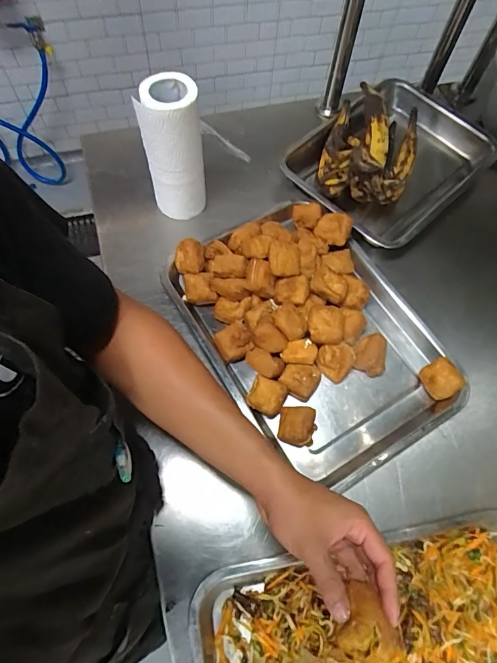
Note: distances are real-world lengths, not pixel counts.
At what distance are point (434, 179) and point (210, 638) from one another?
0.838 metres

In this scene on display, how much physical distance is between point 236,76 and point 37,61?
823mm

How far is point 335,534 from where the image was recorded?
1.155 feet

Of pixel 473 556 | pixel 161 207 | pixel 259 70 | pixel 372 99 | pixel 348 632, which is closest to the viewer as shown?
pixel 348 632

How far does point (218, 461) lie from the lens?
1.313 feet

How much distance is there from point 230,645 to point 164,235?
0.596m

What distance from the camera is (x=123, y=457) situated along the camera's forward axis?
340 mm

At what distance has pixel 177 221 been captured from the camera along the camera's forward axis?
2.362 ft

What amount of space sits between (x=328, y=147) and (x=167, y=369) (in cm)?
48.7

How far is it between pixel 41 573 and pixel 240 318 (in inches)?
16.04

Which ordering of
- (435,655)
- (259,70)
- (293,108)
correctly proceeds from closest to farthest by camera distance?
1. (435,655)
2. (293,108)
3. (259,70)

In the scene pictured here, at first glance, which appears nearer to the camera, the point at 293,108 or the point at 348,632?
the point at 348,632

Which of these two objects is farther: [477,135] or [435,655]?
[477,135]

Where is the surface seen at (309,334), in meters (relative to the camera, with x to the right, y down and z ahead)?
(0.085, 0.004, 0.580)

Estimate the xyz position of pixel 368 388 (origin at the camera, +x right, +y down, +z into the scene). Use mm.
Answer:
(172, 81, 598)

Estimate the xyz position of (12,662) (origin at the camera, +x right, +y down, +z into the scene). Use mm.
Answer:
(-142, 200, 250)

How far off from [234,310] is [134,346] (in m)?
0.236

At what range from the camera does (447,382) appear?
1.877 feet

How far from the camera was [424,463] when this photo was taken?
564 millimetres

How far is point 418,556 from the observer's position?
0.506 metres

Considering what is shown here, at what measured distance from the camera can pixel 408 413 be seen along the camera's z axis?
59.8cm

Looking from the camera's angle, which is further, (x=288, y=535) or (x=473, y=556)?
(x=473, y=556)

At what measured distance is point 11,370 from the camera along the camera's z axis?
0.807 ft
